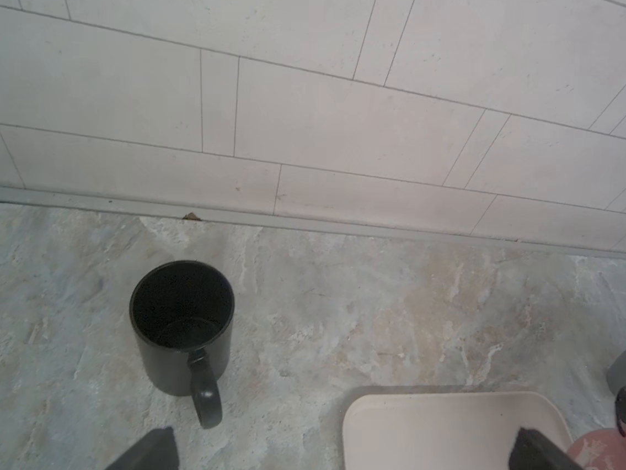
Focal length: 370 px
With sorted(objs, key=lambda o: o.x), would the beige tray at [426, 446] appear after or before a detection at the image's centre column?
After.

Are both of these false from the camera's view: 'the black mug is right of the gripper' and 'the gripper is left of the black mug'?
Yes.

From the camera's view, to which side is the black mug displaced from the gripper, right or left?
Left.

